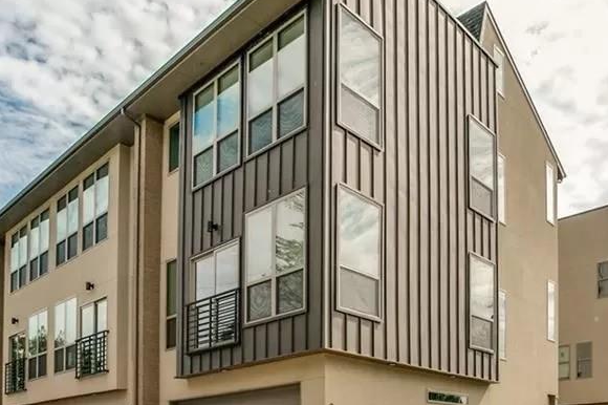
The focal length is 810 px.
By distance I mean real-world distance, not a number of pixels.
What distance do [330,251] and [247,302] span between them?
7.47 feet

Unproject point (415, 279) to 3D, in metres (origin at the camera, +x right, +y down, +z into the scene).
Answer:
(2.14, 1.47, 15.29)

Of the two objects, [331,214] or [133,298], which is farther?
[133,298]

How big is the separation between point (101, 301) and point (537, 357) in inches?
439

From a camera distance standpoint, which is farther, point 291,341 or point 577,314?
point 577,314

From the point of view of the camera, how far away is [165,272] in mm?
18453

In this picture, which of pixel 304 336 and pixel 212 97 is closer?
pixel 304 336

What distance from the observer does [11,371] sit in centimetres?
2533

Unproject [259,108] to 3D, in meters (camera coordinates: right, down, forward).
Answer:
(-0.82, -1.76, 15.35)

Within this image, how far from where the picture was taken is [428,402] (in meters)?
15.6

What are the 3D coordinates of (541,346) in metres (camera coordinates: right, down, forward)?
(6.36, 3.86, 21.11)

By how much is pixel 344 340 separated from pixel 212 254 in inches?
156

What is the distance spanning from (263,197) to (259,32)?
10.7 ft

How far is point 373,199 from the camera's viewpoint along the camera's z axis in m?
14.4

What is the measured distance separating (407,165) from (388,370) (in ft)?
13.0

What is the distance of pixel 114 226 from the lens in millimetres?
19613

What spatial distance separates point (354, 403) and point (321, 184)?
3.76 meters

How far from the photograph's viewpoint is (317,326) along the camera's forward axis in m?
12.9

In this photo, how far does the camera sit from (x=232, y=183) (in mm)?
15812

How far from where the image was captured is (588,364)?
28687mm

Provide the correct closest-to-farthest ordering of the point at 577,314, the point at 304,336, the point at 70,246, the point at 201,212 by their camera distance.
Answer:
the point at 304,336 → the point at 201,212 → the point at 70,246 → the point at 577,314

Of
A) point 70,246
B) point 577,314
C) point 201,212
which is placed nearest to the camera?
point 201,212

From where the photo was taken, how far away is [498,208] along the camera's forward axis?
19.1 m
